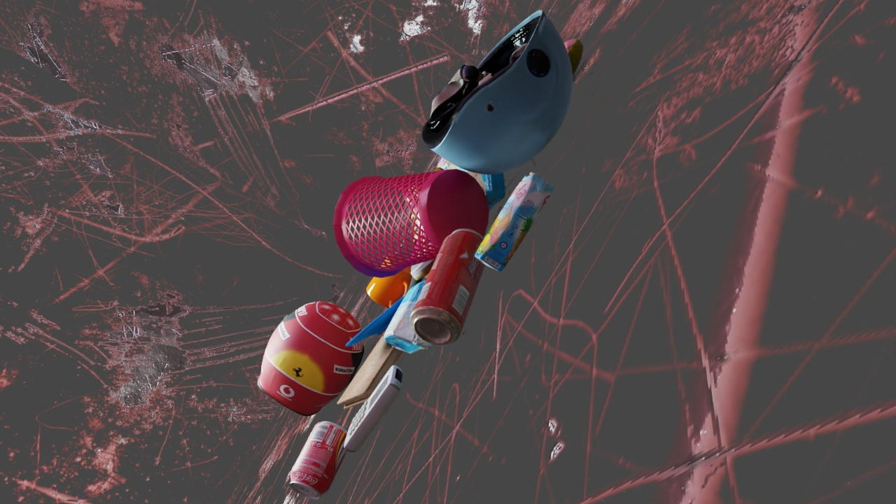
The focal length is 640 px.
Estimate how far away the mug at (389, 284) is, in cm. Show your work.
Edges: (366, 293), (412, 279)
Real span ≈ 10.4 cm
Apparent span = √((412 - 366)² + (293 - 279)²) = 48 px
Distance from the camera = focal length × real span / apparent span = 640 × 10.4 / 48 = 138.7 cm
